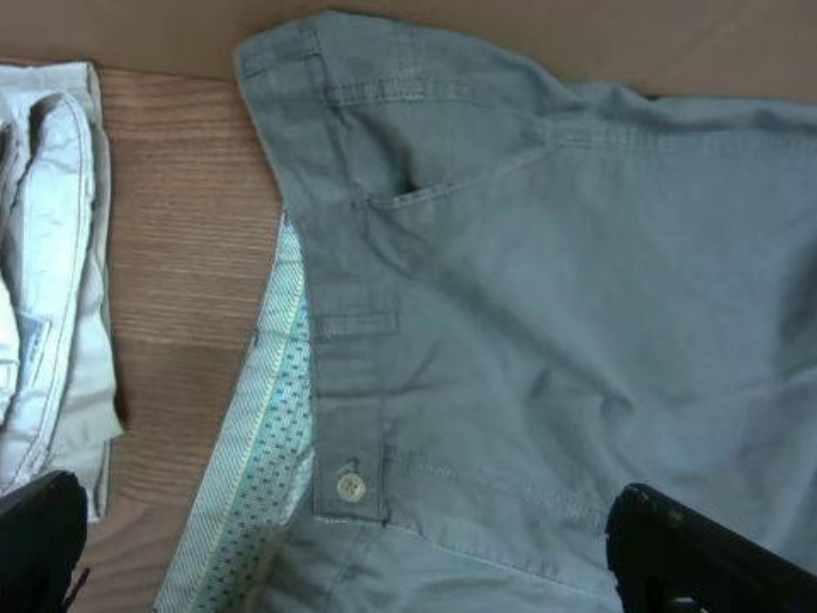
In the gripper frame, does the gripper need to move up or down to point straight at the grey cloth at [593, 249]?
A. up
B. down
B.
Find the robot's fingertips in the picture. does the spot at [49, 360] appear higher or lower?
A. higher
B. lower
A.
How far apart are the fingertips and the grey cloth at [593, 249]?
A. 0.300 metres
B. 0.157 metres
A.
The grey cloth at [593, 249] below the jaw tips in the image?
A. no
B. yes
A.
